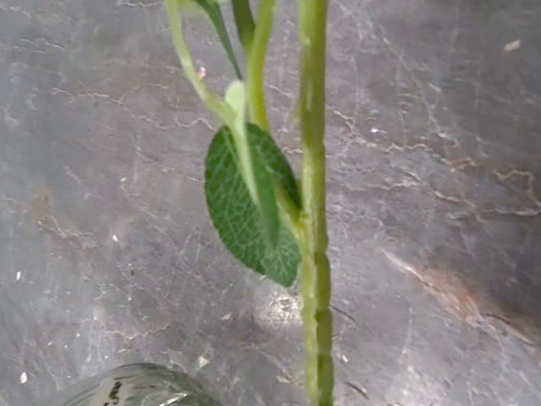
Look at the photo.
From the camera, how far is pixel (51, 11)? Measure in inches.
10.5 inches.
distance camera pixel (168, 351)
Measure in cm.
20.7 centimetres.
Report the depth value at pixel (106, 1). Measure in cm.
23.2 centimetres.
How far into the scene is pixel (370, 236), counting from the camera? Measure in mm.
143 millimetres.
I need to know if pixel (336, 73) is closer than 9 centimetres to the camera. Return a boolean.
False
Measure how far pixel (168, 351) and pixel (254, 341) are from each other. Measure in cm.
5.2 centimetres.
